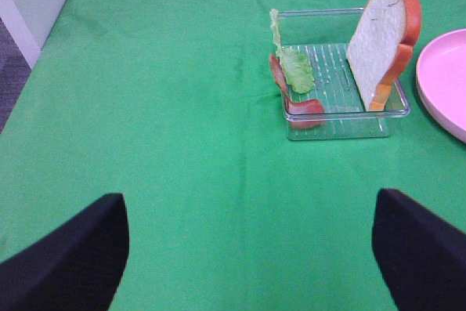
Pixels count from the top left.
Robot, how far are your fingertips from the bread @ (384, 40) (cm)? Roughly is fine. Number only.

36

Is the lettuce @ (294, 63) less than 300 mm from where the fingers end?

no

